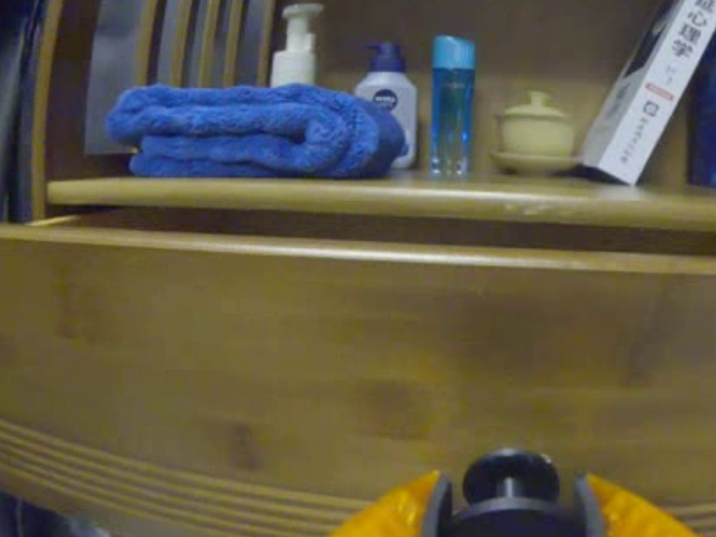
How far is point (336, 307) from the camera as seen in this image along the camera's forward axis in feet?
0.517

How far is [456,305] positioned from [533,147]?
36.4 centimetres

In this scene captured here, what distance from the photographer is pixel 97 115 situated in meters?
0.382

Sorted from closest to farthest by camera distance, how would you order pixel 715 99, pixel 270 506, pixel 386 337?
pixel 386 337, pixel 270 506, pixel 715 99

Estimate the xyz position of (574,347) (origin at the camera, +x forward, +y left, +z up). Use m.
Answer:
(0.142, -0.056, -0.024)

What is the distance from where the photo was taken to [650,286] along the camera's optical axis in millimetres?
132

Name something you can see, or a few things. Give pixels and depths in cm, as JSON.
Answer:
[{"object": "lidded cup", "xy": [539, 129], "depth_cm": 46.1}, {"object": "blue towel", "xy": [254, 129], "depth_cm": 32.3}, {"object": "round dark knob", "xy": [509, 522], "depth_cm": 11.9}]

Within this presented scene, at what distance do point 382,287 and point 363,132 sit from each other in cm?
19.7

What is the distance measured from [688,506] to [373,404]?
10.4cm

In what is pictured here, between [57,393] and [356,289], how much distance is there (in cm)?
13.4

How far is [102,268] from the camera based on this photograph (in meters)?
0.176

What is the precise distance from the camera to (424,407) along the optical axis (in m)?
0.158

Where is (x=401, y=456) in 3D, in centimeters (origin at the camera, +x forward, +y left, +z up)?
(16.3, -1.1, -6.4)

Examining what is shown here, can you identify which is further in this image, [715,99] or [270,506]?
[715,99]

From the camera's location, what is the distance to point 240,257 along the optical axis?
16.2cm

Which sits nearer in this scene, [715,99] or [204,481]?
[204,481]

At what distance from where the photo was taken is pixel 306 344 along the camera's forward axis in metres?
0.163

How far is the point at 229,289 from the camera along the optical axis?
0.165 metres
